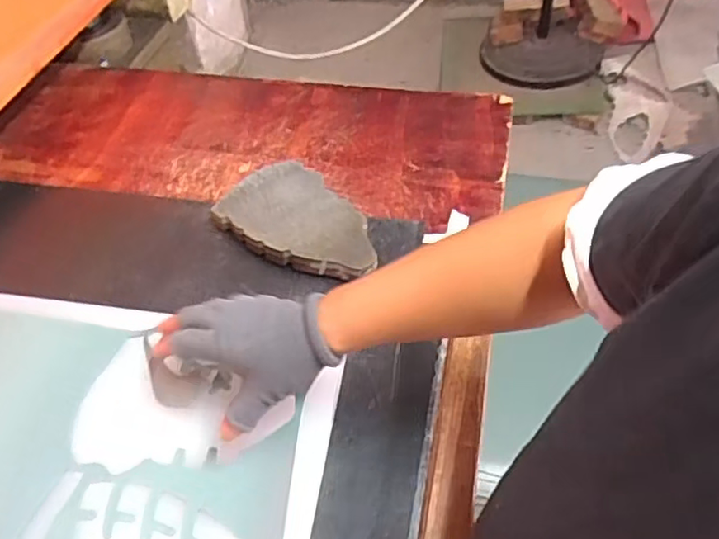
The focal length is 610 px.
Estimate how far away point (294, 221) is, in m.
0.640
